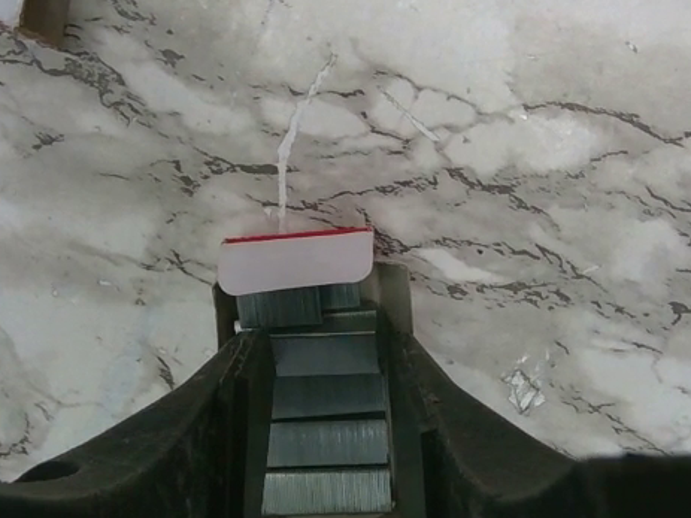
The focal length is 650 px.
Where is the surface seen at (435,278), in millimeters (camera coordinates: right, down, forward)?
(22, 5, 157)

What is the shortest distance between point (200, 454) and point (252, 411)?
4.0 cm

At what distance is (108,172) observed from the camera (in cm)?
15.4

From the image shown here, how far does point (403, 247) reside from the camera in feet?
0.510

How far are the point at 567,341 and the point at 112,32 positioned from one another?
0.130 m

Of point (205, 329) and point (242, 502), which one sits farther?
point (205, 329)

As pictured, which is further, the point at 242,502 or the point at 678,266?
the point at 678,266

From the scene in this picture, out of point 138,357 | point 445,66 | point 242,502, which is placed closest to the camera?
point 242,502

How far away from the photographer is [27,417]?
0.559 feet

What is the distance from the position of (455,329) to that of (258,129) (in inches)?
2.66

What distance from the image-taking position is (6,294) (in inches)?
6.39

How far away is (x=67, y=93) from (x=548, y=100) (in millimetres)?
110

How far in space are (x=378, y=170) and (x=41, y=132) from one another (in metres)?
0.080

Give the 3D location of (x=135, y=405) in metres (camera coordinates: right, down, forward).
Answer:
(-0.055, 0.038, 0.168)

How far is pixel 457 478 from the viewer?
0.065 m

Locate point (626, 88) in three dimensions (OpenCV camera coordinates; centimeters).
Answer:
(6.3, -3.8, 14.4)

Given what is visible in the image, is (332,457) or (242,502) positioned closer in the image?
(242,502)

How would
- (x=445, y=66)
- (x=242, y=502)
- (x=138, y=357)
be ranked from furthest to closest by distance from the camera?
(x=138, y=357) → (x=445, y=66) → (x=242, y=502)

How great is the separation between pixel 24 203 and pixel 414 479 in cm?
11.5

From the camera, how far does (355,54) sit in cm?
14.5

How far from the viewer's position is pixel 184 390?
0.346 ft

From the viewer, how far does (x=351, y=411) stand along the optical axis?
0.157 metres

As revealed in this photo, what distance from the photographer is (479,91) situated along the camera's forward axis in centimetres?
14.6
